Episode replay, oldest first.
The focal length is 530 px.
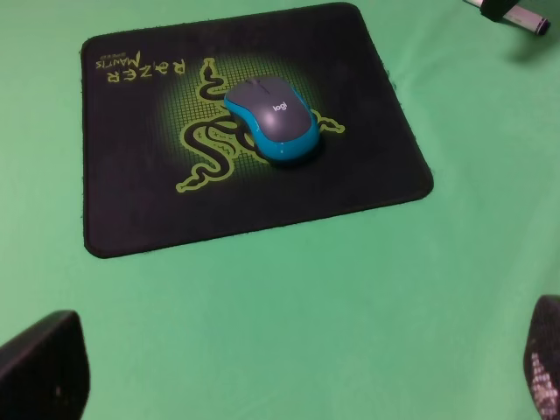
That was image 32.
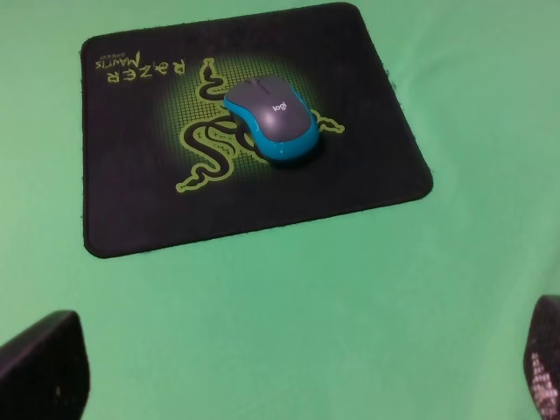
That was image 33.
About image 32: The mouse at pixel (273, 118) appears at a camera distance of 41.6 centimeters.
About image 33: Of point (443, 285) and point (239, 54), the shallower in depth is point (443, 285).
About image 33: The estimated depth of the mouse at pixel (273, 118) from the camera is 41.7 centimeters.
